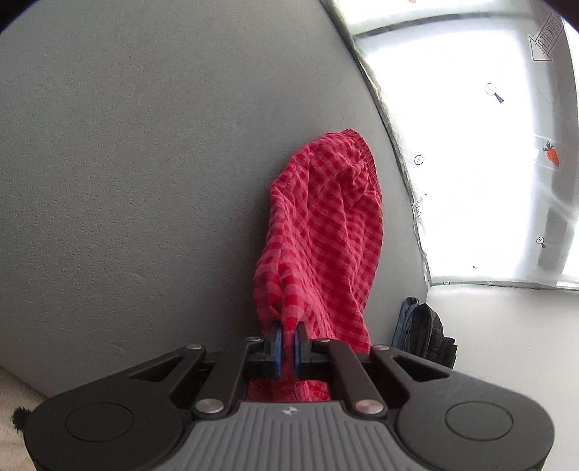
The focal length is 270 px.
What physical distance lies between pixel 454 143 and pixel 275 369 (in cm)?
67.1

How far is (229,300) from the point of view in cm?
24.6

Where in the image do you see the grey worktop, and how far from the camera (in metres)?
(127, 163), 0.162 metres

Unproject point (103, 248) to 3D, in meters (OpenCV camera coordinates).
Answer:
(-0.127, -0.010, 0.154)

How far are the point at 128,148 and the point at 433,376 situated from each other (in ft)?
0.728

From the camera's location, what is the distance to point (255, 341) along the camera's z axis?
0.340 ft

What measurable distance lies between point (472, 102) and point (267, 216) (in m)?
0.519

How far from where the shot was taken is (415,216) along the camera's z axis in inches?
30.01

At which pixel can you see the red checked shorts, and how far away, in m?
[322, 232], 0.256 m

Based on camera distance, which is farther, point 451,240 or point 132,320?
point 451,240

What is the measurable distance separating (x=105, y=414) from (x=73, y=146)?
0.172 meters

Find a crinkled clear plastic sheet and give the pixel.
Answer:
[470,163]

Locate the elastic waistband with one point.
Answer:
(359, 142)

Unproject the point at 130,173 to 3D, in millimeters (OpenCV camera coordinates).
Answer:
(-115, -65, 165)

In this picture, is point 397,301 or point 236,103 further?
point 397,301

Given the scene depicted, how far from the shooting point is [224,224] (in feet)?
0.782

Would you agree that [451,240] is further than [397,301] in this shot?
Yes

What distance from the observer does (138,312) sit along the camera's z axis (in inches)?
6.97

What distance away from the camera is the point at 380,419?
5.6 centimetres

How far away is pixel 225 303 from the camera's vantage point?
243 millimetres

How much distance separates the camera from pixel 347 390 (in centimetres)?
6.7
